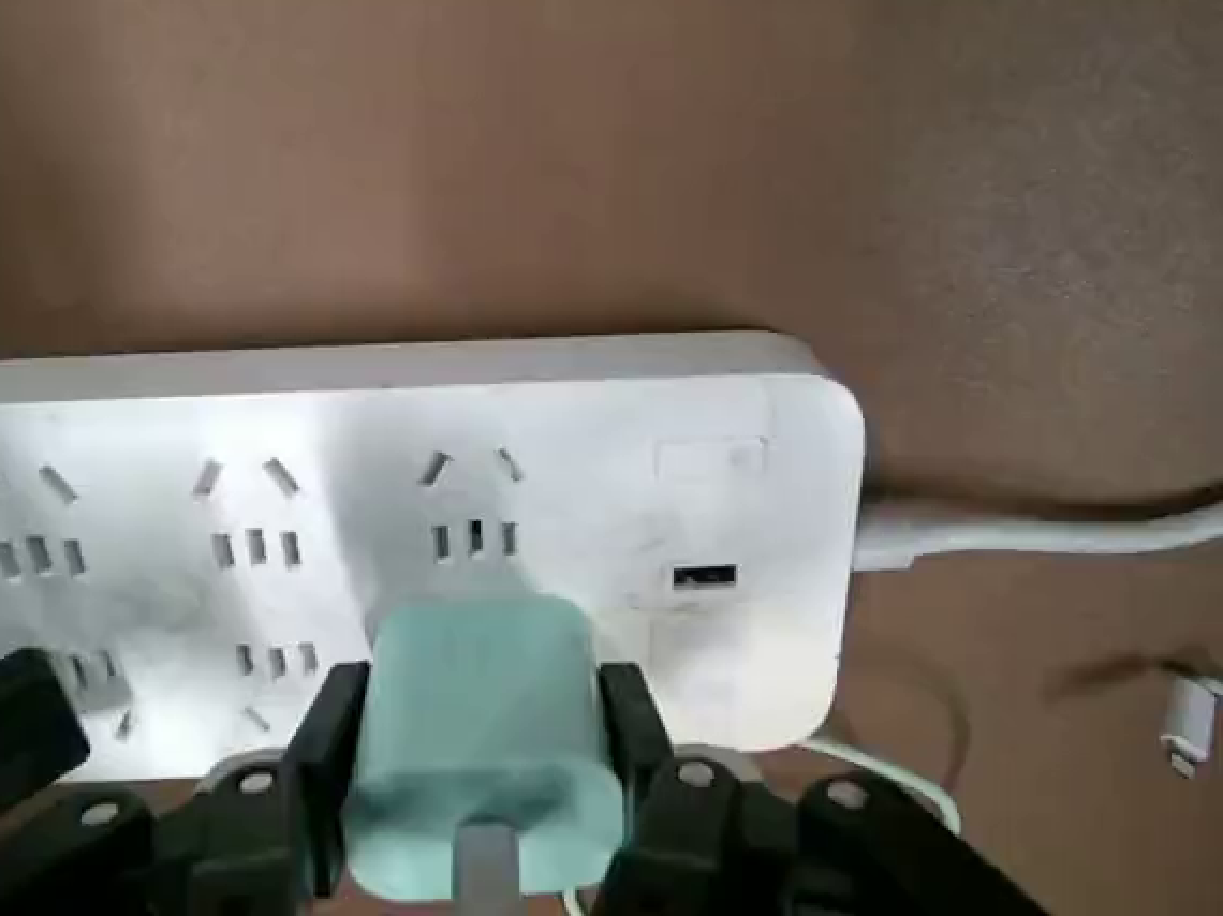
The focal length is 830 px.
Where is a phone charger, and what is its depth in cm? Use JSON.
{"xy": [483, 713], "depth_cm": 13.0}
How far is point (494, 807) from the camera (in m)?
0.122
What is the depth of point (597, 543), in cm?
15.7
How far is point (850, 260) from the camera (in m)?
0.169
